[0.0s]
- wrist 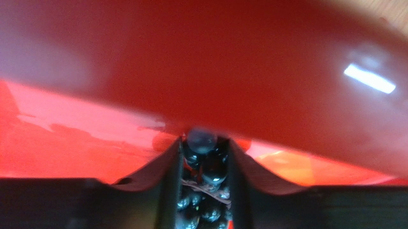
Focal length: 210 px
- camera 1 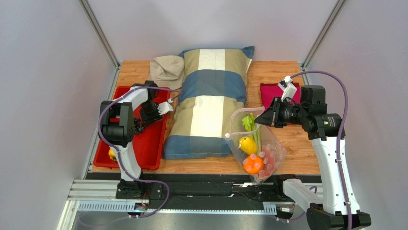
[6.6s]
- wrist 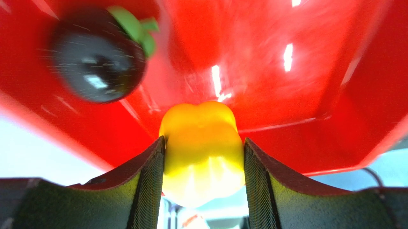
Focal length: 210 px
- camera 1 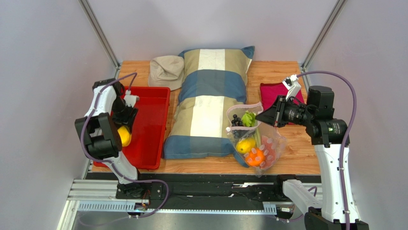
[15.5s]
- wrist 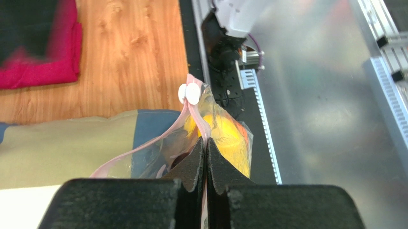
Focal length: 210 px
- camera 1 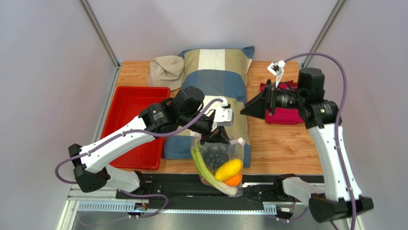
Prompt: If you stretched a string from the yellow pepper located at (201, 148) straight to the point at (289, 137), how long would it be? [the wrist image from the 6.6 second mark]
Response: roughly 19.6 cm

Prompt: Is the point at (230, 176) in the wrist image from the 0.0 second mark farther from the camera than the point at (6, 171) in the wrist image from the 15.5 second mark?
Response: no

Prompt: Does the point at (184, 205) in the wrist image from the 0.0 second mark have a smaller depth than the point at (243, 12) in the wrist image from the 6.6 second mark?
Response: yes

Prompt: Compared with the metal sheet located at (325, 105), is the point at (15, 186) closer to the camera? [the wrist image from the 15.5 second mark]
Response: yes

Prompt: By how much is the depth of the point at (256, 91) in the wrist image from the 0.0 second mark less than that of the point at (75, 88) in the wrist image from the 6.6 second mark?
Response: 2.6 cm

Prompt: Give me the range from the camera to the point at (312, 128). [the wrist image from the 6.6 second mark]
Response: roughly 28.2 cm

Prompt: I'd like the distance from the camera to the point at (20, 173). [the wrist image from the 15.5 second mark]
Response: roughly 27.5 cm

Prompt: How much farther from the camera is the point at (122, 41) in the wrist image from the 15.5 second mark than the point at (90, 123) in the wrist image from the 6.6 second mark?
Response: 33.0 cm

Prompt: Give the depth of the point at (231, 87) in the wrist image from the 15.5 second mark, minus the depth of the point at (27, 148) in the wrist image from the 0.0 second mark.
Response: 32.3 cm

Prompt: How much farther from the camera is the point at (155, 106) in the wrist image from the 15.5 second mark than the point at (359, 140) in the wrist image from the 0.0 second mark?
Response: 31.9 cm

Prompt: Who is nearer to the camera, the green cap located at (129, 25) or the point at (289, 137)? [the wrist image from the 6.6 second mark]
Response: the green cap located at (129, 25)

